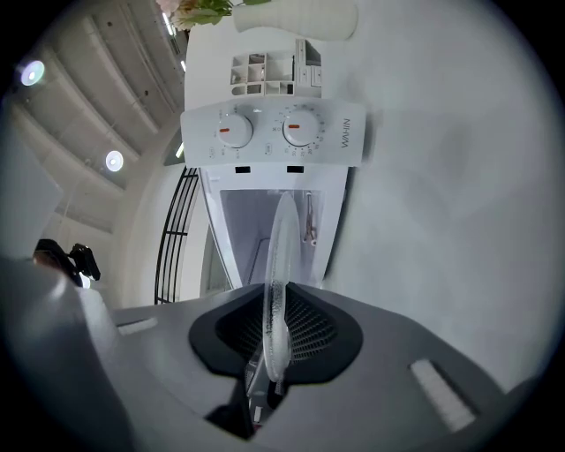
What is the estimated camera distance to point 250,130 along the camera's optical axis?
4.94 inches

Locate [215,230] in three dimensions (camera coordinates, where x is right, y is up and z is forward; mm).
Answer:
(-128, -11, 235)

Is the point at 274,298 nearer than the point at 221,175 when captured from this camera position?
Yes

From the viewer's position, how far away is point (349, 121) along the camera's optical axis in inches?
4.80

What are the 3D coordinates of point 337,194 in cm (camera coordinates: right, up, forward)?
(8.5, 4.8, 20.0)

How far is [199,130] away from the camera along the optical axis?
4.95 inches

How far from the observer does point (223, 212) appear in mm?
219

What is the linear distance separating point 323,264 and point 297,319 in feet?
0.67

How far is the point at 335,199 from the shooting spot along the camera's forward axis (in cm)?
20.4

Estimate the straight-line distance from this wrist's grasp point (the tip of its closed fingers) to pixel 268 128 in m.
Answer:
0.16

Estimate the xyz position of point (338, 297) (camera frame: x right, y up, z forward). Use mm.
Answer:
(38, -51, 82)

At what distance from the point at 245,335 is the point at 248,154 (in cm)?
17.5

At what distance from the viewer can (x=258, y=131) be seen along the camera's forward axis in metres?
0.13

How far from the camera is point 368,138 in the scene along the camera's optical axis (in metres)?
0.14

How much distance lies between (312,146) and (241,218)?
21.4 centimetres

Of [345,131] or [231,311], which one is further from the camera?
[345,131]

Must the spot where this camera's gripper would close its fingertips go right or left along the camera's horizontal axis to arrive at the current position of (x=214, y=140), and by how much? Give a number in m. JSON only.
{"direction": "left", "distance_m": 0.076}

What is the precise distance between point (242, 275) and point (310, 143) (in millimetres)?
312

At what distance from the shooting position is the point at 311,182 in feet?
0.63

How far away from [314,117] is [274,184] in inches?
4.17

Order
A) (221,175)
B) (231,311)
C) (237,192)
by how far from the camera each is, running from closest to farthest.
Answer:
(231,311)
(221,175)
(237,192)

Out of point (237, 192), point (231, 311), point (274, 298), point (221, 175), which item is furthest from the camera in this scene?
point (237, 192)

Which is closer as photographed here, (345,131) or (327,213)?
(345,131)

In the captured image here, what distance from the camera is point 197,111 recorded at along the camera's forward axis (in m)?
0.11

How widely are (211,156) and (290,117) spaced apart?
0.10 metres

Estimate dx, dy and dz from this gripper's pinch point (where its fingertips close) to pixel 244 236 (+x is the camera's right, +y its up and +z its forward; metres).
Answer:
(-0.091, 0.025, 0.212)

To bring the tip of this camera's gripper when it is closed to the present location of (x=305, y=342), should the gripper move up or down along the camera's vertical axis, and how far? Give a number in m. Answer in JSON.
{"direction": "down", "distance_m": 0.037}
